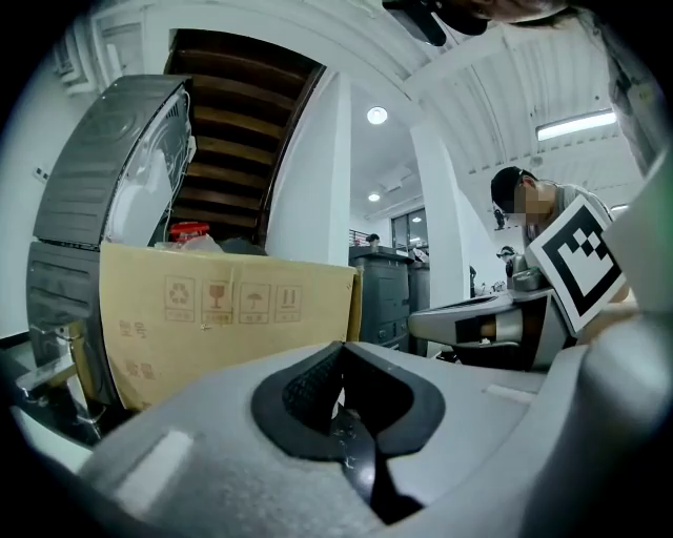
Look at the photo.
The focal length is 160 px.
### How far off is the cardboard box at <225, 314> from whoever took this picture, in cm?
21.2cm.

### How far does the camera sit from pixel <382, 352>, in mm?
89mm.

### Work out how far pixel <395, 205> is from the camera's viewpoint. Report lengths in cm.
613.3cm.

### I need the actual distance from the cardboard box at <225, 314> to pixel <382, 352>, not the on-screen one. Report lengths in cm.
23.9cm.

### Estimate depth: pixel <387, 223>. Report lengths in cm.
697.6cm.

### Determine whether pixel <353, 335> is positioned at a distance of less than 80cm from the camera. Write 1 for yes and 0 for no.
1

